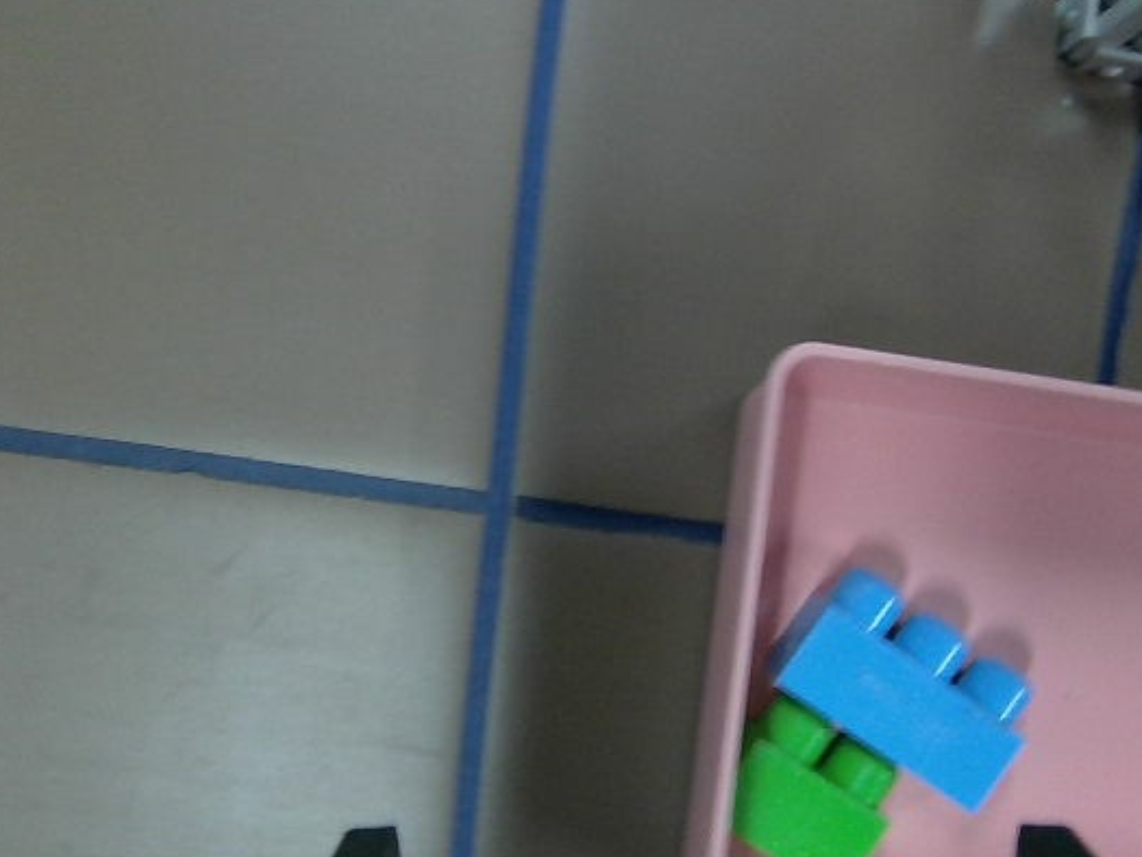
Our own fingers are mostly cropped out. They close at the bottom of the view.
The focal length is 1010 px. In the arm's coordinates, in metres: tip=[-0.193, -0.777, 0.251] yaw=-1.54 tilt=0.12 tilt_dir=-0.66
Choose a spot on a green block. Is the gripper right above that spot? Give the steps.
Green block: at (792, 814)
Going straight down, the gripper lands at: (626, 606)
Error right in the image: about 0.061 m
Error up in the image: about -0.079 m
Image right, in the arm's axes = (cos(yaw), sin(yaw)) = (cos(-1.54), sin(-1.54)) = (0.031, -1.000)
Image up, in the arm's axes = (-sin(yaw), cos(yaw)) = (1.000, 0.031)
Move = error right * image right + error up * image up = 0.061 * (0.031, -1.000) + (-0.079) * (1.000, 0.031) = (-0.077, -0.063) m
Target = tip + move = (-0.193, -0.777) + (-0.077, -0.063) = (-0.270, -0.840) m
Length of the move = sqrt((-0.077)^2 + (-0.063)^2) = 0.099 m
Lined up (within 0.02 m)? 0.099 >= 0.02, so no
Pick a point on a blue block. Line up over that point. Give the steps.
Blue block: at (895, 694)
Going straight down, the gripper lands at: (626, 606)
Error right in the image: about 0.100 m
Error up in the image: about -0.033 m
Image right, in the arm's axes = (cos(yaw), sin(yaw)) = (cos(-1.54), sin(-1.54)) = (0.031, -1.000)
Image up, in the arm's axes = (-sin(yaw), cos(yaw)) = (1.000, 0.031)
Move = error right * image right + error up * image up = 0.100 * (0.031, -1.000) + (-0.033) * (1.000, 0.031) = (-0.030, -0.101) m
Target = tip + move = (-0.193, -0.777) + (-0.030, -0.101) = (-0.223, -0.878) m
Length of the move = sqrt((-0.030)^2 + (-0.101)^2) = 0.105 m
Lined up to begin with (within 0.02 m)? 0.105 >= 0.02, so no
